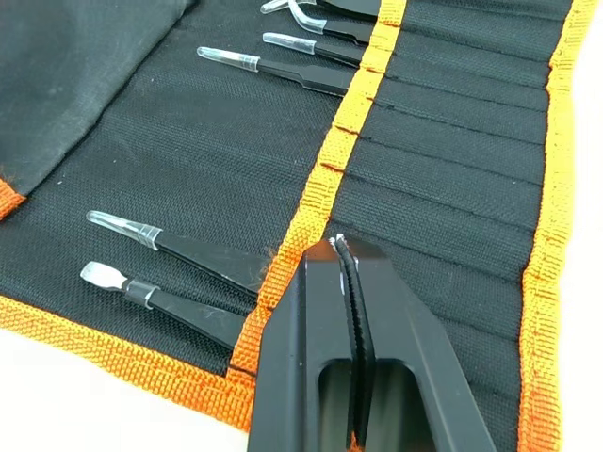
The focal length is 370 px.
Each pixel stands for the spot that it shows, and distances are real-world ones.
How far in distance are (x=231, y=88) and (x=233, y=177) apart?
39mm

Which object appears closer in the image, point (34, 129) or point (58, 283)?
point (58, 283)

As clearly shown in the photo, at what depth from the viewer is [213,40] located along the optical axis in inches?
5.84

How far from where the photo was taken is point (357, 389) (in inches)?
2.40

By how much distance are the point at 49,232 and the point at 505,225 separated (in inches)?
5.31

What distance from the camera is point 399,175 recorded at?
112 mm

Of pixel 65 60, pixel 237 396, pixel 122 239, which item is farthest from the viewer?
pixel 65 60

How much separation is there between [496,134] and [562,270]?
0.048 metres

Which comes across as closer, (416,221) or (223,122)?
(416,221)

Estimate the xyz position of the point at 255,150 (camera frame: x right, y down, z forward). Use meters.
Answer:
(-0.015, -0.024, 0.122)

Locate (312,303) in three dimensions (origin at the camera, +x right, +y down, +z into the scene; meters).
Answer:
(0.002, 0.014, 0.065)

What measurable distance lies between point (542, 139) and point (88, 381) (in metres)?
0.150

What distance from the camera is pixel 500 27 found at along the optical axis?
13.6cm

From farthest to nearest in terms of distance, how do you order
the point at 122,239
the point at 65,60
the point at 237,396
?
the point at 65,60, the point at 122,239, the point at 237,396

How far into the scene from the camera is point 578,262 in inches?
3.90

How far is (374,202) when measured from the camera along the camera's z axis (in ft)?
0.362

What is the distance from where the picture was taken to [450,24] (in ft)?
0.453

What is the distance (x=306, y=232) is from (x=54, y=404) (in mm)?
77

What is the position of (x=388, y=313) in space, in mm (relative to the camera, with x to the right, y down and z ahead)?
(15, 16, 65)

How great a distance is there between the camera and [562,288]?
9.6 centimetres

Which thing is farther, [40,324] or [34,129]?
[34,129]

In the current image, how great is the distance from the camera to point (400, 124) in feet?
0.393

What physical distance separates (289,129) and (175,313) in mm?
70
